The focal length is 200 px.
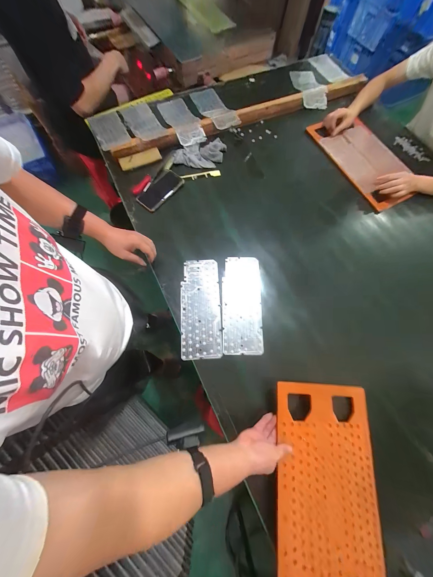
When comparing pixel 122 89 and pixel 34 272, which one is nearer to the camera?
pixel 34 272

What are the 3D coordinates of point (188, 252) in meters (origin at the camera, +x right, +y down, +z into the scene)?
(-0.088, -0.116, 0.645)

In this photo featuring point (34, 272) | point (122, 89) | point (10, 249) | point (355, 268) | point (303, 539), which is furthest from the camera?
point (122, 89)

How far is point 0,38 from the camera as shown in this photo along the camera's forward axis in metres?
0.935

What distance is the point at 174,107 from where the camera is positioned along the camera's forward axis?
0.796 metres

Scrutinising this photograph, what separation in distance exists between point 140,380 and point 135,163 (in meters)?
1.038

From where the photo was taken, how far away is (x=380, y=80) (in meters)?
0.738

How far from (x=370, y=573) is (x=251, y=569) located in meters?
0.663

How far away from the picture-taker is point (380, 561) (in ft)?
1.357

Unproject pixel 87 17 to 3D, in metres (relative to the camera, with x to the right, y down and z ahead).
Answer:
(-0.703, -1.472, 1.093)

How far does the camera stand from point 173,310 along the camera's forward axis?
0.572 metres

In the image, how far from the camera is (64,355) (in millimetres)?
259

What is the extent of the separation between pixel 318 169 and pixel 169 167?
60.7 centimetres

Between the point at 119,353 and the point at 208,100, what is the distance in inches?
40.69

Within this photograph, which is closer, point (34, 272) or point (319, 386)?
point (34, 272)

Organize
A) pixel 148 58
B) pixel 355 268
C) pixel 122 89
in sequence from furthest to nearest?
pixel 122 89
pixel 148 58
pixel 355 268

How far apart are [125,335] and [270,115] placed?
101.3 cm

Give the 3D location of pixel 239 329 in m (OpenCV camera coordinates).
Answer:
(0.065, 0.114, 0.555)

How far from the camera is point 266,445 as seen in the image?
40.7 centimetres

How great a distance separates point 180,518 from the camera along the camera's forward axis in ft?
0.924

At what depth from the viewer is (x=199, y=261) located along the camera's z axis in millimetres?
620

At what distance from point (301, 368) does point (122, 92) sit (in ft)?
6.228

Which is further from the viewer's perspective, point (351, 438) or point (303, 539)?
point (351, 438)
